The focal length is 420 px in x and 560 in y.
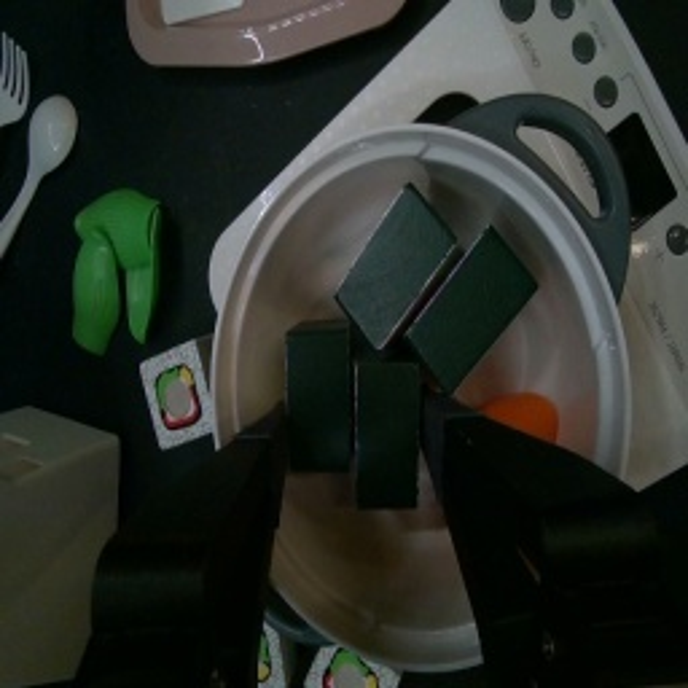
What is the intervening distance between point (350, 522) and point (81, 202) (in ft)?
0.694

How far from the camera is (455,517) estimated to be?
118 mm

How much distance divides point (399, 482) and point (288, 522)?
1.56 inches

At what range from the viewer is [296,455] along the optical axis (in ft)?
0.471

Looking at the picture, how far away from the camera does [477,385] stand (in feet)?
0.491

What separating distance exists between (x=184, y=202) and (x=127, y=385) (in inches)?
3.50

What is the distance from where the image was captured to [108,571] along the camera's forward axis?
7.1 cm

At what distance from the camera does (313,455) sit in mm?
143

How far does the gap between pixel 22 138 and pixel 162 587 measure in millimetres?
276

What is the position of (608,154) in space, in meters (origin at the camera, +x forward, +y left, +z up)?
(0.107, -0.071, 0.038)

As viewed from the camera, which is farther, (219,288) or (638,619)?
(219,288)

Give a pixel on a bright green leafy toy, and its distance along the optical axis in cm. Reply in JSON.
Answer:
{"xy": [114, 264], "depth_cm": 23.2}

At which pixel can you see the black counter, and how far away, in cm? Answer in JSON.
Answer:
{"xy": [68, 350], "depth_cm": 25.8}

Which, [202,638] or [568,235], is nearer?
[202,638]

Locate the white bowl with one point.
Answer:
[579,377]

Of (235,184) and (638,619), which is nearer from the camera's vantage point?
(638,619)

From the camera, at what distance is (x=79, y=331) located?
0.804 ft

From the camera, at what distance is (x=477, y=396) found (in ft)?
0.491

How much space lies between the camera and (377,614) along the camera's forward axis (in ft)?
0.430

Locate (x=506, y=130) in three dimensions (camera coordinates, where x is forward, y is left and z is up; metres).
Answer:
(0.116, -0.047, 0.045)

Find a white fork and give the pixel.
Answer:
(9,106)
